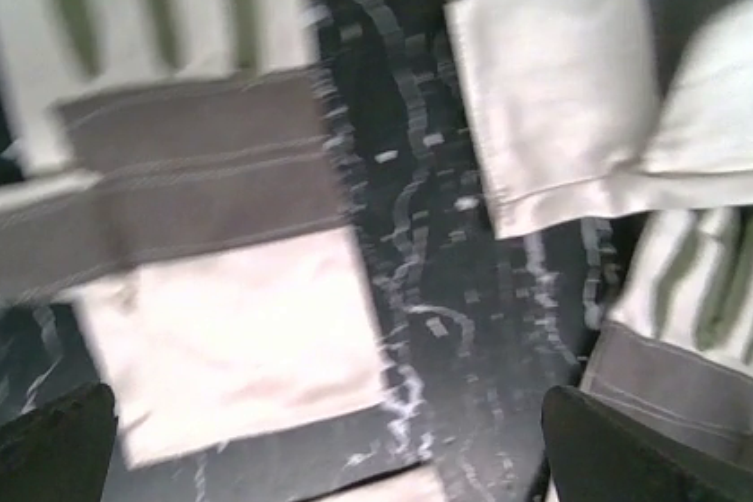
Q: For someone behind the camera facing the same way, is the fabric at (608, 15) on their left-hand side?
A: No
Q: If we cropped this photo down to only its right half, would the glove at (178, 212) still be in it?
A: No
